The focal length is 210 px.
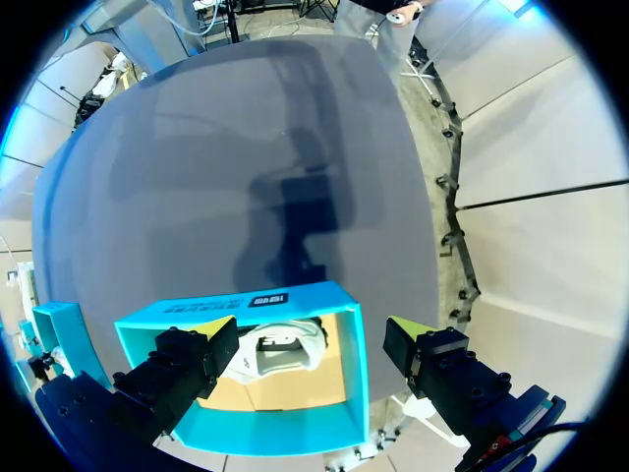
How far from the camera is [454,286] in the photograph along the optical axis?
4.084 feet

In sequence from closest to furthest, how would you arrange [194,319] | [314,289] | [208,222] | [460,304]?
[194,319], [314,289], [208,222], [460,304]

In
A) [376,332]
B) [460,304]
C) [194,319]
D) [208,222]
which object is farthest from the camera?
[460,304]

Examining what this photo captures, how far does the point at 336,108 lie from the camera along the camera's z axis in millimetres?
370

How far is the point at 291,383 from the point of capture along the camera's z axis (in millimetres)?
353

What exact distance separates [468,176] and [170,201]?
1.502m

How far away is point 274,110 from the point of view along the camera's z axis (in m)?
0.357

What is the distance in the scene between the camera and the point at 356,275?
372mm

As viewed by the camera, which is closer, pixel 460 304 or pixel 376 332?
pixel 376 332

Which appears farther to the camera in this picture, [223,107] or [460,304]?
[460,304]

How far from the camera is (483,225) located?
2.992 ft

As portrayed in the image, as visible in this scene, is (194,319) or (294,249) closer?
(194,319)

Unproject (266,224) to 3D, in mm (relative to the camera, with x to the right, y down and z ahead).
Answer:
(-81, -28, 356)

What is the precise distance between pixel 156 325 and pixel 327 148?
408 mm

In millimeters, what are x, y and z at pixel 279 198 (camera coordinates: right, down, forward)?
(-59, -75, 359)

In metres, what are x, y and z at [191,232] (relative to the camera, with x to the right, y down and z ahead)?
(-0.228, -0.015, 0.342)

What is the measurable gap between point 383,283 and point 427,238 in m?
0.135

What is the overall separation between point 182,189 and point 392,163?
0.423 metres

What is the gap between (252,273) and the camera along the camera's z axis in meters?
0.353

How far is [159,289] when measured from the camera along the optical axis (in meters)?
0.332

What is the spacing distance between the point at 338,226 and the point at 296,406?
401 millimetres

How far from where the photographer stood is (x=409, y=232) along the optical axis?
384mm

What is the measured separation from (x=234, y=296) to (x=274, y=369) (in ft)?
0.463
